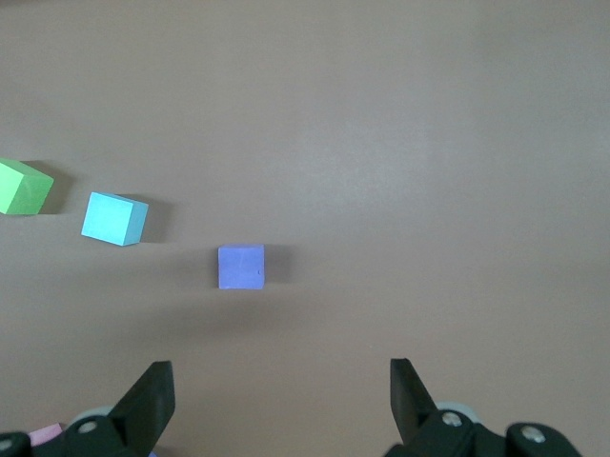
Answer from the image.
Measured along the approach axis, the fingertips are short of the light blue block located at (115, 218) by 14 in.
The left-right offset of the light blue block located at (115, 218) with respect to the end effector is 10 in left.
